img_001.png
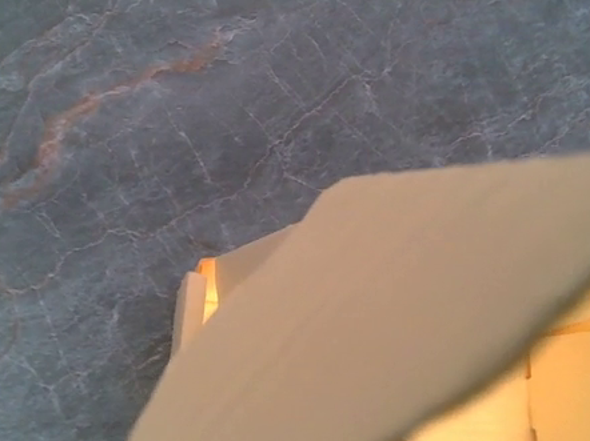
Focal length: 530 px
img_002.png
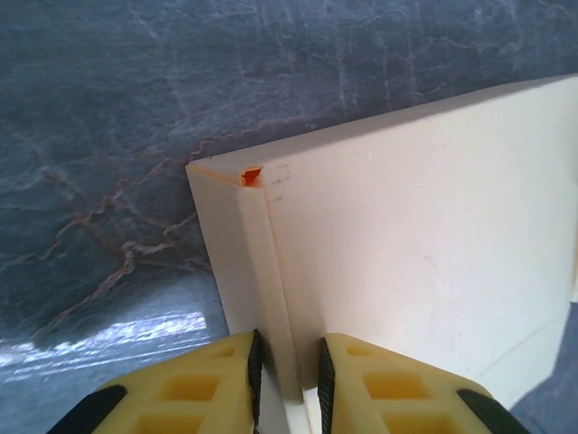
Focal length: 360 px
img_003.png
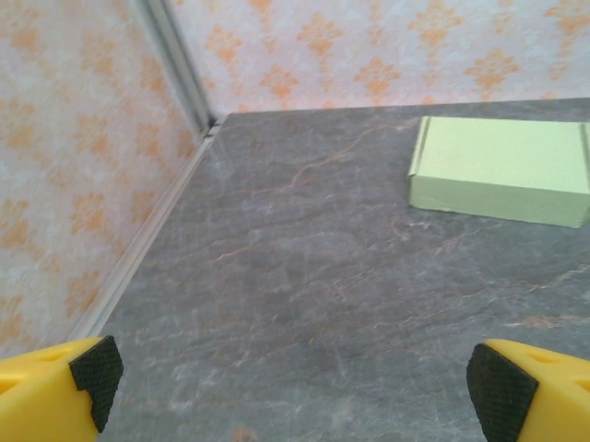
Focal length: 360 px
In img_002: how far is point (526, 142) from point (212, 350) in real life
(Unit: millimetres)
119 mm
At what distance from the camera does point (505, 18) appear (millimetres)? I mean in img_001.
257 mm
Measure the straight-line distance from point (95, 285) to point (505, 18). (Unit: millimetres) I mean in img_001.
222 mm
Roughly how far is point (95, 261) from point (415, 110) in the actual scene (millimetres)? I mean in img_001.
146 mm
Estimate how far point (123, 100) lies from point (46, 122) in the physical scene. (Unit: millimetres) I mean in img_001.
28 mm
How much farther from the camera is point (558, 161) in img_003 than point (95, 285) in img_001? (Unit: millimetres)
149 mm
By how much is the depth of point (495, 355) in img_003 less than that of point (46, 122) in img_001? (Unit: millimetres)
97 mm
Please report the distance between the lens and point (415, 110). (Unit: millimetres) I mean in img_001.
231 mm
